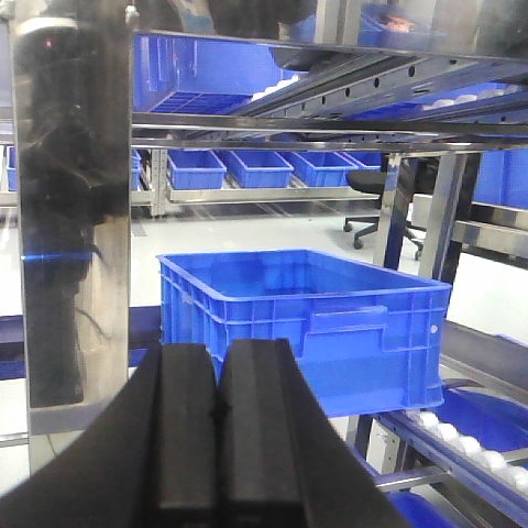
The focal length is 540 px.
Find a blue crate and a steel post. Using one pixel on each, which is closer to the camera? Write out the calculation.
Blue crate: at (307, 319), depth ~ 65.3 cm
Steel post: at (69, 208), depth ~ 19.2 cm
Comparison: 19.2 < 65.3
Closer: steel post
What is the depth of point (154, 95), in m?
0.69
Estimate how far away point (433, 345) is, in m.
0.72
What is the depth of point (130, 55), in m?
0.21
